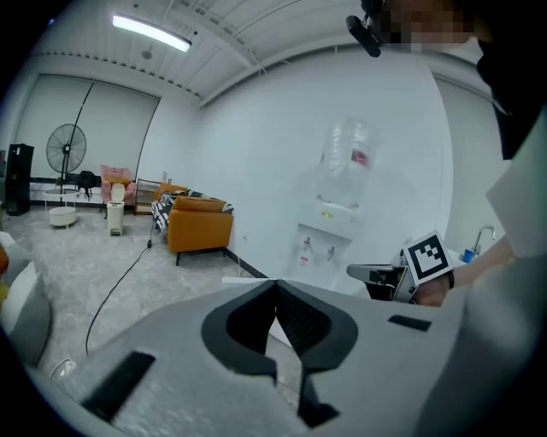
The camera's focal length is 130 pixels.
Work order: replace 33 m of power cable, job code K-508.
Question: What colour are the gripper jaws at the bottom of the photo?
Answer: The gripper jaws are black.

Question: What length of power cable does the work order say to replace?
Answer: The work order says to replace 33 m of power cable.

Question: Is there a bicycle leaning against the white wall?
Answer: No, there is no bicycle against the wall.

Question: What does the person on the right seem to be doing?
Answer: Holding a device with a square marker

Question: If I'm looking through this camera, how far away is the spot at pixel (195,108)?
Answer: I'd say 228 centimetres.

